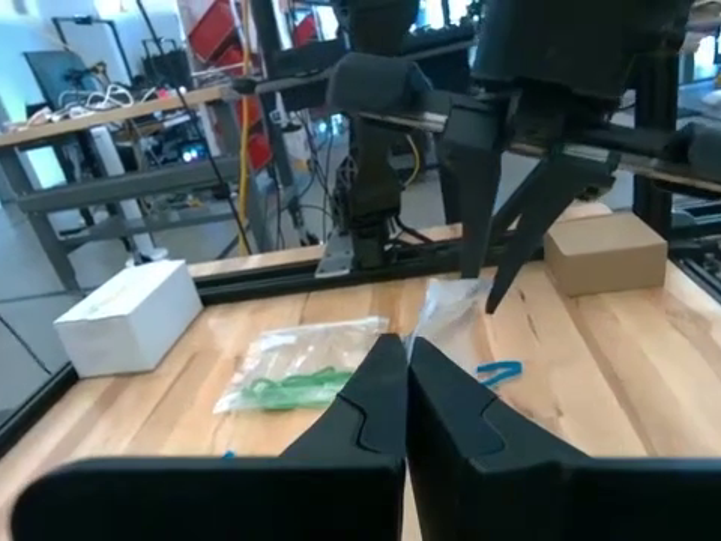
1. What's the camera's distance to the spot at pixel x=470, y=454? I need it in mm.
About 60 mm from the camera.
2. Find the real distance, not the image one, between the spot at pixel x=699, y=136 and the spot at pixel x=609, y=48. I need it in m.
~0.061 m
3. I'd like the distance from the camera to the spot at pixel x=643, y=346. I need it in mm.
About 447 mm.
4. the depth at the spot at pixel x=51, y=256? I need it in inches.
The spot at pixel x=51, y=256 sits about 101.2 in away.
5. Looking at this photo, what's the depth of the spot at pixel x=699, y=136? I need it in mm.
About 186 mm.
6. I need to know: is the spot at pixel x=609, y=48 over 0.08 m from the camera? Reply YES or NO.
YES
